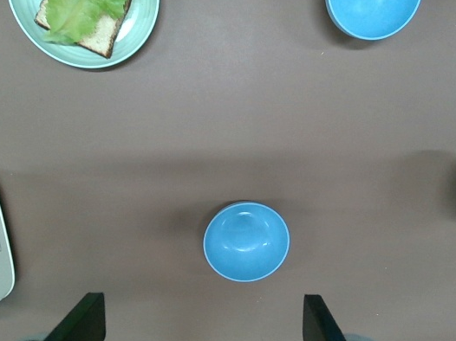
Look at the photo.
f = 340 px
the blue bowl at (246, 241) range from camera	0.568 metres
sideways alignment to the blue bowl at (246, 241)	right 0.042 metres
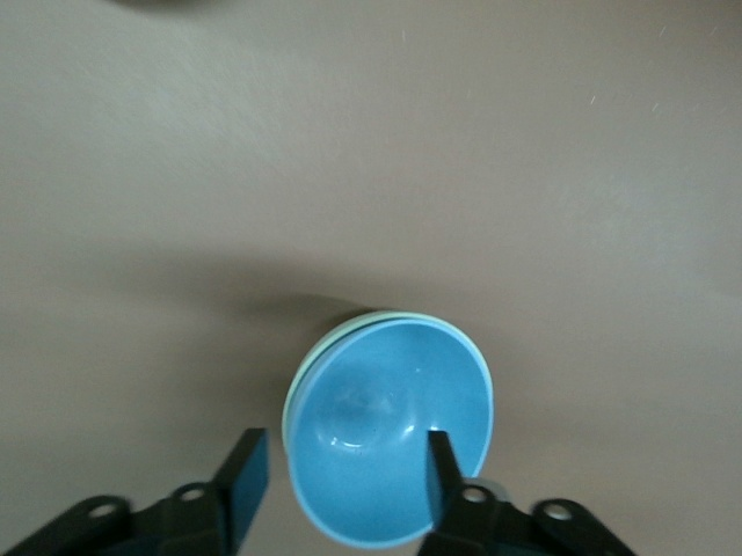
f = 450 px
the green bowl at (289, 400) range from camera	0.278 metres
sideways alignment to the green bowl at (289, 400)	left 0.043 metres
